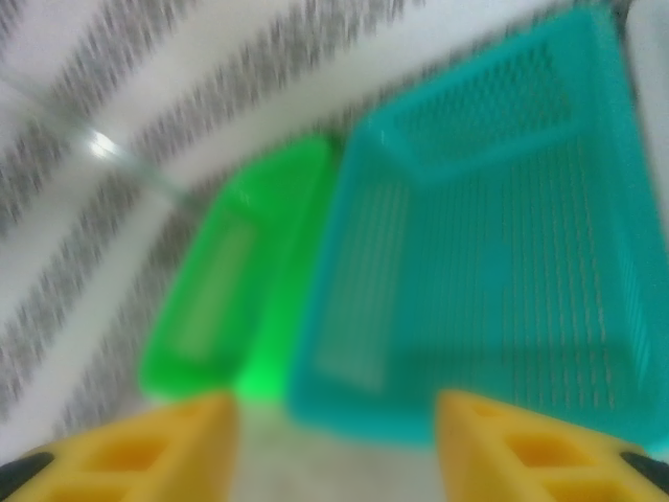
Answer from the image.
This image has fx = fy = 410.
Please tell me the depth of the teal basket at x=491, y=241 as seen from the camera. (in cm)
40.1 centimetres
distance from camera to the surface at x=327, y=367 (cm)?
35.8 centimetres
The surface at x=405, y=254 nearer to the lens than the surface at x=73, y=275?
yes
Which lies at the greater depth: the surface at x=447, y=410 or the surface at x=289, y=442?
the surface at x=289, y=442
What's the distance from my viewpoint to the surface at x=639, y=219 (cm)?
22.1 centimetres
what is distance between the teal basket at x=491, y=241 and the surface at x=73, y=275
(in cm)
66.7 centimetres
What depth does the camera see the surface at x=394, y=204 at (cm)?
47.4 centimetres
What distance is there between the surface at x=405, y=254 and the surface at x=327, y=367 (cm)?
16.2 centimetres
